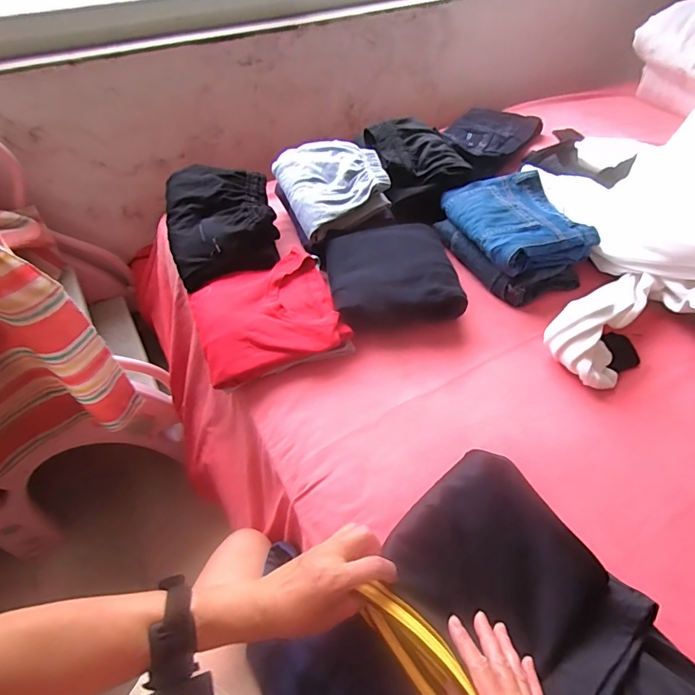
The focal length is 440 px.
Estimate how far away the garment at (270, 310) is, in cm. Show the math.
Edges: (199, 341), (331, 293)
Physical span ≈ 23.0 cm
Span in the image = √((331 - 199)² + (341 - 293)²) = 140 px
Depth = focal length × physical span / span in the image = 440 × 23.0 / 140 = 72.3 cm
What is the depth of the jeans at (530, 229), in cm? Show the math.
Edges: (442, 197), (599, 240)
Physical span ≈ 30.0 cm
Span in the image = √((599 - 442)² + (240 - 197)²) = 163 px
Depth = focal length × physical span / span in the image = 440 × 30.0 / 163 = 81.0 cm
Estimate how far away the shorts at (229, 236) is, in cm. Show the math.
Edges: (195, 164), (195, 291)
Physical span ≈ 23.7 cm
Span in the image = 291 - 164 = 127 px
Depth = focal length × physical span / span in the image = 440 × 23.7 / 127 = 82.1 cm
